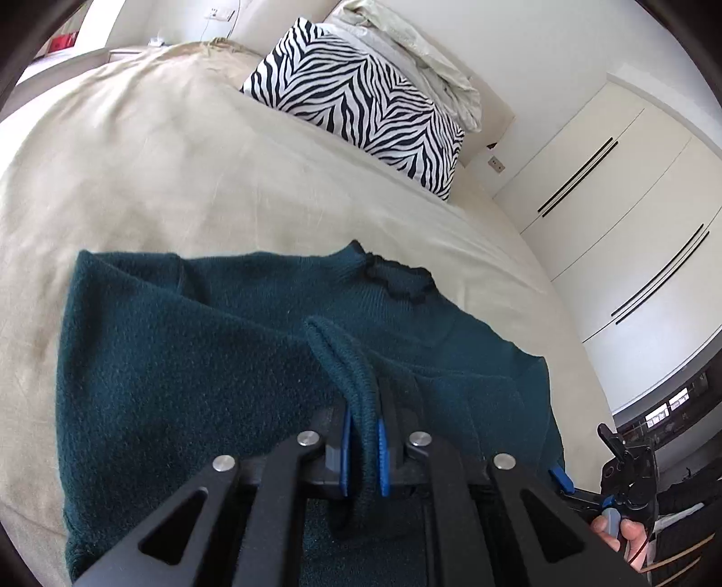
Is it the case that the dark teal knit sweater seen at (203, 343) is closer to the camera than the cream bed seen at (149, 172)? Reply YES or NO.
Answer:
YES
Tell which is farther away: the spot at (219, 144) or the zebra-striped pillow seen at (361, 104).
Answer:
The zebra-striped pillow seen at (361, 104)
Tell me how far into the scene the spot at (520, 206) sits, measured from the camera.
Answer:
About 193.0 centimetres
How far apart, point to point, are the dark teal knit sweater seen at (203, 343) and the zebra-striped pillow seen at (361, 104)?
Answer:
About 62.8 centimetres
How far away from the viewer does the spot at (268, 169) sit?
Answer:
About 27.3 centimetres
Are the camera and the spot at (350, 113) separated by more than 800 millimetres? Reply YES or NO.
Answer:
NO
